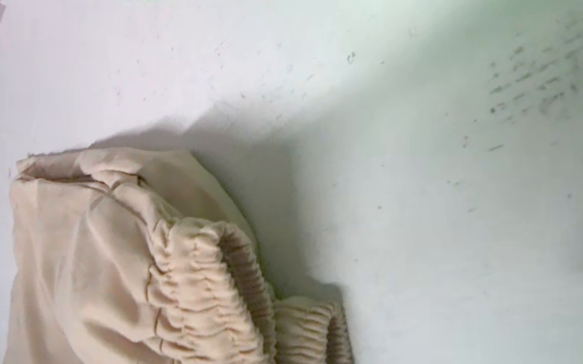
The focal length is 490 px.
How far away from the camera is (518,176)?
0.457 feet

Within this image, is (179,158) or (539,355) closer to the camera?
(539,355)

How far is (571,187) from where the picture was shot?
5.09 inches

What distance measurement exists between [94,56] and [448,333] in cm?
34.3

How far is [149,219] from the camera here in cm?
20.0

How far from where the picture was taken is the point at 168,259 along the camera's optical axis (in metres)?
0.184

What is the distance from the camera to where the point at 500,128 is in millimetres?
143

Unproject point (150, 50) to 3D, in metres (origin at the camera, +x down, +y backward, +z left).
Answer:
(-0.081, -0.315, 0.092)

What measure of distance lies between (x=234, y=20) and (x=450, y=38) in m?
0.123

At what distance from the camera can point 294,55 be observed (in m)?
0.209

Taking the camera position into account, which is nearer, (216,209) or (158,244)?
(158,244)

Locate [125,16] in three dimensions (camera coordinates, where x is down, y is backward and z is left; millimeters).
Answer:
(-113, -345, 120)

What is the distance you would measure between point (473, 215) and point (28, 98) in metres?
0.549

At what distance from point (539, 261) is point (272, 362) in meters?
0.094

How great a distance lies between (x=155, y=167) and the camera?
0.248 m

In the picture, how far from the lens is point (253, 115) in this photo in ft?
0.759

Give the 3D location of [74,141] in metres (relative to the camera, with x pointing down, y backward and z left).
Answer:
(-0.035, -0.430, 0.193)

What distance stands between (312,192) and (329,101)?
3.6cm

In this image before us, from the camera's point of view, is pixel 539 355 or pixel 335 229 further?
pixel 335 229

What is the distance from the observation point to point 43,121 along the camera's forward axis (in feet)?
1.665

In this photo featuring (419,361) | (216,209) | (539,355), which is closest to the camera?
(539,355)

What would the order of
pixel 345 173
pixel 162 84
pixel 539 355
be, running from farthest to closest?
pixel 162 84 > pixel 345 173 > pixel 539 355

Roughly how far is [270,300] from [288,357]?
0.066ft
